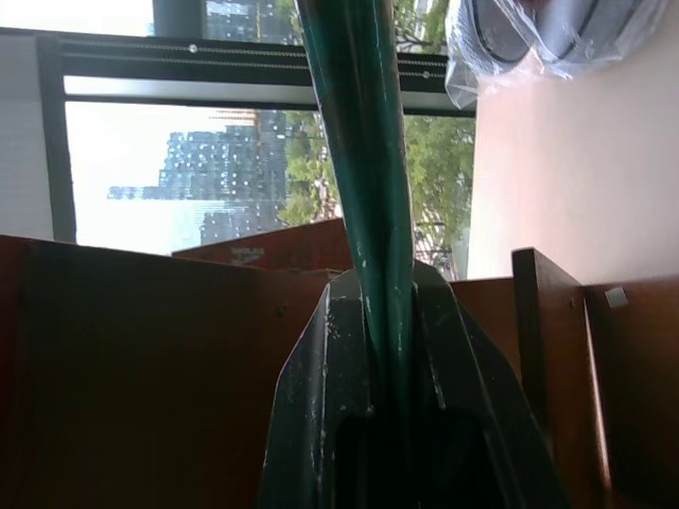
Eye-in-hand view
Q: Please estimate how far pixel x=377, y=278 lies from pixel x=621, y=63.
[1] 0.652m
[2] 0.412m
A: 2
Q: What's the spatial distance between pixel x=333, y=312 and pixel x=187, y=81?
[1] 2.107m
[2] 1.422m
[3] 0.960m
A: 3
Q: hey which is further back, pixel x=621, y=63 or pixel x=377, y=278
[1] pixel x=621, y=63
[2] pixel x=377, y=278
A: 1
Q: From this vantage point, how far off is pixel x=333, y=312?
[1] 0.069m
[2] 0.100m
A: 1
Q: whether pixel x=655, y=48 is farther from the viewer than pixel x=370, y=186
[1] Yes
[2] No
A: 1
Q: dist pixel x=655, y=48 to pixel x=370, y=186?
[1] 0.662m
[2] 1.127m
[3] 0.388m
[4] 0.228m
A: 3
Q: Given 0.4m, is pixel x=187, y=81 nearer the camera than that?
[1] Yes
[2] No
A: 2
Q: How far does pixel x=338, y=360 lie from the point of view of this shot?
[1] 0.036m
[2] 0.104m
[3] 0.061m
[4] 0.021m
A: 3
